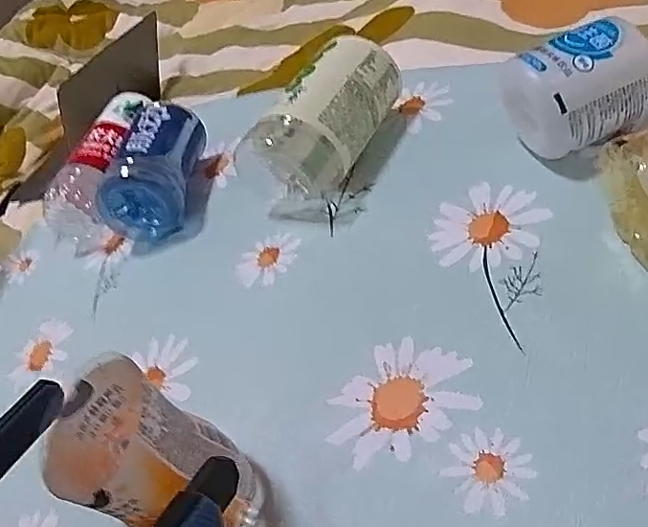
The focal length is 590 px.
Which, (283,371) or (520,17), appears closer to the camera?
(283,371)

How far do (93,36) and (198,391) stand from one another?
120.5 centimetres

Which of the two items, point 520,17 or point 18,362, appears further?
point 520,17

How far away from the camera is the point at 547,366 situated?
0.232 metres

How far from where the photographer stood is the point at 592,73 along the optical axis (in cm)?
26.3

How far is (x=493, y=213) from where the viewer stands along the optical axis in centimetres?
29.8

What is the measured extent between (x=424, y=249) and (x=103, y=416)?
0.585 feet

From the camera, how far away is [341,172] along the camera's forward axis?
0.340 m

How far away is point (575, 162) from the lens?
0.298m

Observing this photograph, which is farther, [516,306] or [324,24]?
[324,24]

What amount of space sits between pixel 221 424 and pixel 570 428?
0.551 ft

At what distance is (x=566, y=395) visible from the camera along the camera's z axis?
0.220 metres

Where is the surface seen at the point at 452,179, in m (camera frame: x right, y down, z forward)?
(0.071, -0.048, 0.327)

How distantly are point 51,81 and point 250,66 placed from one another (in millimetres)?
582

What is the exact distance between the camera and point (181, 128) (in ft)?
1.350

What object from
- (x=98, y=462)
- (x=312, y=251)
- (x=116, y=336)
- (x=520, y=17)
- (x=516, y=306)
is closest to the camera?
(x=98, y=462)

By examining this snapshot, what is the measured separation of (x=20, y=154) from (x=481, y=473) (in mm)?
1261

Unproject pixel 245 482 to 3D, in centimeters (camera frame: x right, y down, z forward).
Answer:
(-3.7, 9.2, 24.0)

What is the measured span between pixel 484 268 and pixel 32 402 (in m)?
0.219

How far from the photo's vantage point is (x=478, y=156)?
13.01 inches

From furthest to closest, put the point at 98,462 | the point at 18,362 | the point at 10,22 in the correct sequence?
the point at 10,22
the point at 18,362
the point at 98,462

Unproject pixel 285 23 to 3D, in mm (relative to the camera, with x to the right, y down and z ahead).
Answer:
(-91, -456, 1062)

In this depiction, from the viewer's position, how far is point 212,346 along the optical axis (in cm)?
32.3
